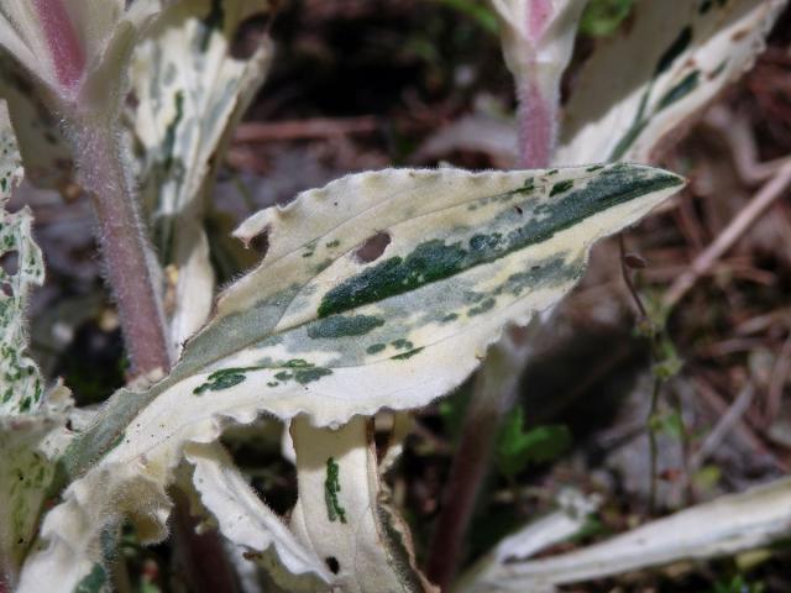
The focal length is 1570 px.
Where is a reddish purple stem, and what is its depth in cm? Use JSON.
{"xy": [535, 127], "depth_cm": 23.5}
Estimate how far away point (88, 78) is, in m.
0.209
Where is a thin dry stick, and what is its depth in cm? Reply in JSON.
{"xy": [304, 129], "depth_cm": 36.0}
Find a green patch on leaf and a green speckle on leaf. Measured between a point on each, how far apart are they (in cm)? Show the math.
Green patch on leaf: pixel (344, 326), depth ≈ 20.3 cm
Green speckle on leaf: pixel (493, 243), depth ≈ 20.1 cm
Gap in the image plane ≈ 2.2 cm
Depth gap = 20.3 - 20.1 = 0.2 cm
Total distance = √(gap in the image plane² + depth gap²) = √(2.2² + 0.2²) = 2.2 cm
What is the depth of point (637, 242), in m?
0.333
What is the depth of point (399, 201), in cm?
20.2
